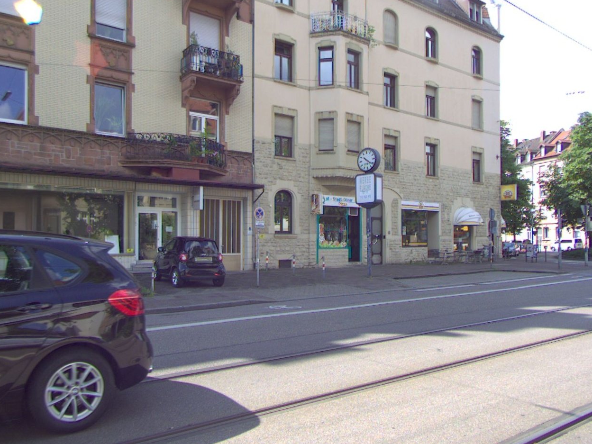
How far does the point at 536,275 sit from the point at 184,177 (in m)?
15.8

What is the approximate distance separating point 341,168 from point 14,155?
14.2m

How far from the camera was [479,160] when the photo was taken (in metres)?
33.3

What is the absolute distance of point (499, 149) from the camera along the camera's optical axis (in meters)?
41.7

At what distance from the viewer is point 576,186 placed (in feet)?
150

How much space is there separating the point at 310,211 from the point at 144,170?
28.1 feet

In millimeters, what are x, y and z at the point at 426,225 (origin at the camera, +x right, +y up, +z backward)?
(8124, -233, -30326)

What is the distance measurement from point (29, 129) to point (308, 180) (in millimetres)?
12518

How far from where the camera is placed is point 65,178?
15.9m

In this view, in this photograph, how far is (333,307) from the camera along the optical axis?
10561 millimetres

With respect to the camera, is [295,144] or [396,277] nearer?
[396,277]

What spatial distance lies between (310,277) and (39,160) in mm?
10296

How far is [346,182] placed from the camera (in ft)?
79.2

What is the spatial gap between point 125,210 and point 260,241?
638cm

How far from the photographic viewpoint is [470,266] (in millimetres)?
24512

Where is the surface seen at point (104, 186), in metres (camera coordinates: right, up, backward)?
(-7.35, 1.31, -17.25)

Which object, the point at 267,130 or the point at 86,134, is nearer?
the point at 86,134

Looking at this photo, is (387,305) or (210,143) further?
(210,143)

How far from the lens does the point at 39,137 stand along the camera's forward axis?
50.4ft

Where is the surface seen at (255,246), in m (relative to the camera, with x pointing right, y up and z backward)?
(-1.86, -1.07, -21.03)

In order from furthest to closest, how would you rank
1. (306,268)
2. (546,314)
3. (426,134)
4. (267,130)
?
(426,134)
(267,130)
(306,268)
(546,314)

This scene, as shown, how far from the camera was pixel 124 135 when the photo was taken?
56.6 ft

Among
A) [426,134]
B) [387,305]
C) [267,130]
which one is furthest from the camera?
[426,134]
